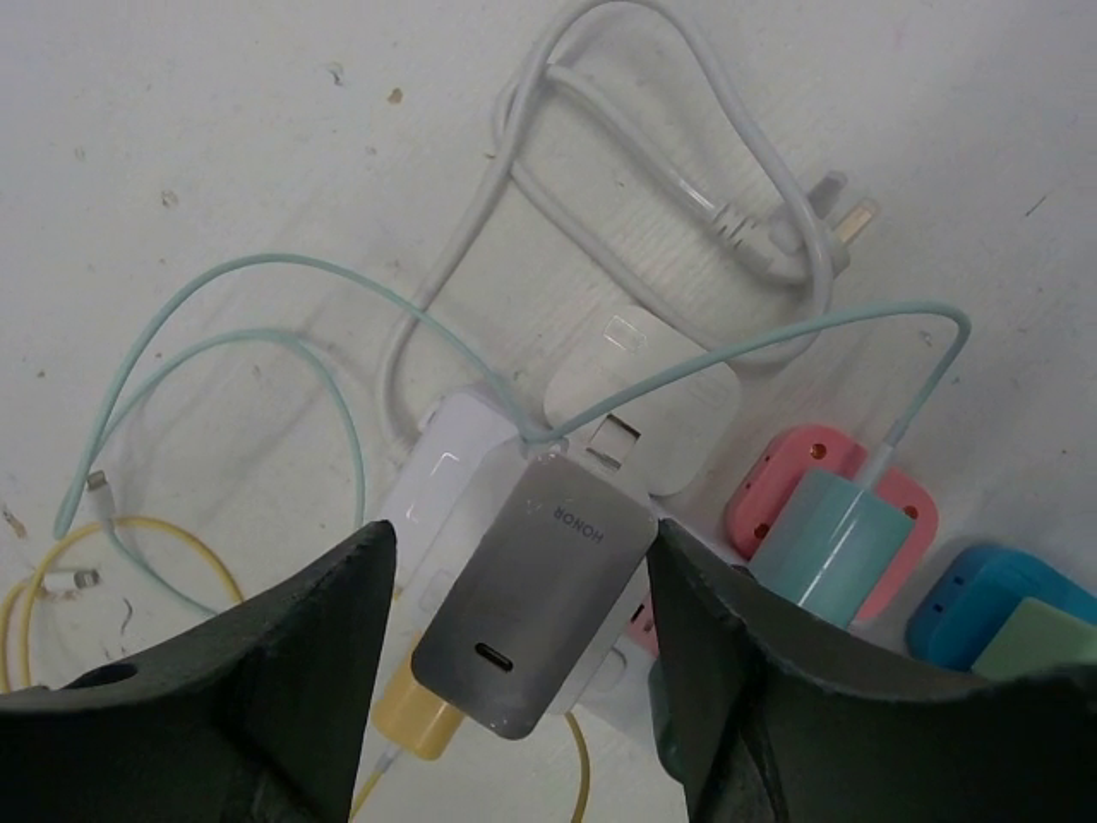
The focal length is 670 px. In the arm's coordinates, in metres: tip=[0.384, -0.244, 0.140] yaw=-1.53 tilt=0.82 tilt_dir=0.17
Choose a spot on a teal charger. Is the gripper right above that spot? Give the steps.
Teal charger: at (835, 535)
Going straight down, the gripper lands at: (522, 527)
Offset right in the picture ≈ 0.084 m
Offset up in the picture ≈ -0.011 m
Picture right, in the arm's axes = (cos(yaw), sin(yaw)) = (cos(-1.53), sin(-1.53)) = (0.041, -0.999)
Picture up, in the arm's axes = (-sin(yaw), cos(yaw)) = (0.999, 0.041)
Move = offset right · picture right + offset up · picture up = 0.084 · (0.041, -0.999) + (-0.011) · (0.999, 0.041) = (-0.008, -0.084) m
Target = tip + move = (0.384, -0.244) + (-0.008, -0.084) = (0.376, -0.328) m
Length of the move = √((-0.008)² + (-0.084)²) = 0.084 m
Lined up (within 0.02 m)? 0.084 ≥ 0.02, so no
